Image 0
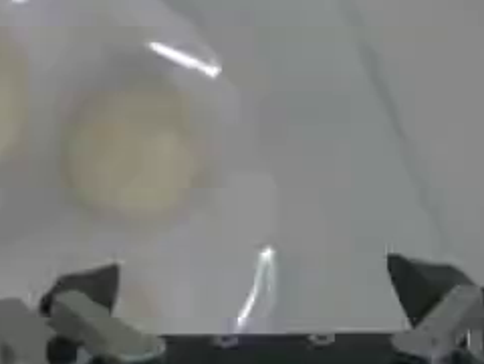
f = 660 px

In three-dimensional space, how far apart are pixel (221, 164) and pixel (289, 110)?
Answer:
3.4 inches
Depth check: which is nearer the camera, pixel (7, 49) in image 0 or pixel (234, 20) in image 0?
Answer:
pixel (7, 49) in image 0
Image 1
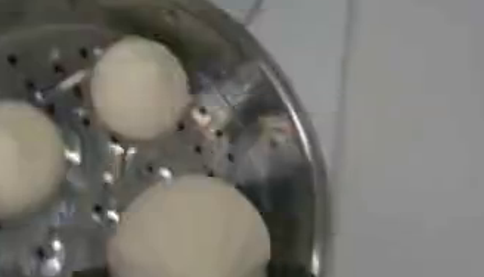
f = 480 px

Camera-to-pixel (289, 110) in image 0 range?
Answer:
18.8 inches
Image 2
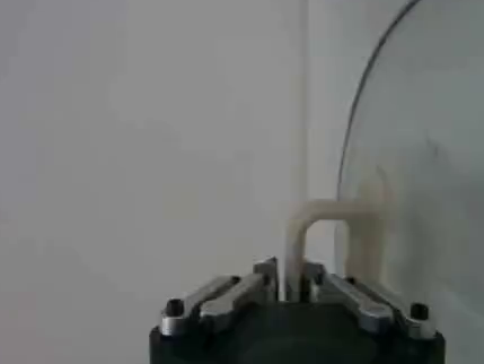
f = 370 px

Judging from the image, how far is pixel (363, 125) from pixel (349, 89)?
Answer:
1.8 inches
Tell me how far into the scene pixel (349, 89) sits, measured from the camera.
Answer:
11.8 inches
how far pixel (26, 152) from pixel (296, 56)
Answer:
13.0 inches
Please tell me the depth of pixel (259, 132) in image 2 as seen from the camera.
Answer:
17.8 inches
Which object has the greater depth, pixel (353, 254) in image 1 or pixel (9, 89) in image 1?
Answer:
pixel (353, 254) in image 1
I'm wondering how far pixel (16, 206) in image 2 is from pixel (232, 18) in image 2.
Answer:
13.2 inches
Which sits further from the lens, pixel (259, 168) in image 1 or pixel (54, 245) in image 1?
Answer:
pixel (259, 168) in image 1
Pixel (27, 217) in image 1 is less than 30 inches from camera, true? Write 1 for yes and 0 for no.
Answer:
1
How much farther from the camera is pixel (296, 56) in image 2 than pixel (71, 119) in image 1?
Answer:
3.4 inches
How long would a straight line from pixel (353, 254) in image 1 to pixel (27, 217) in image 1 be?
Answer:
14.8 inches
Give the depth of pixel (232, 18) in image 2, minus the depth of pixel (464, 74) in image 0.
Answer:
-2.7 inches
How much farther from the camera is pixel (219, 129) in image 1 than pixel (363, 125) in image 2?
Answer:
5.1 inches
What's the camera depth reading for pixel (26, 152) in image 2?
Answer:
17.5 inches
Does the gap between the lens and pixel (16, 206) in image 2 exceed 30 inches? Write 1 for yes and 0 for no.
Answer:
0
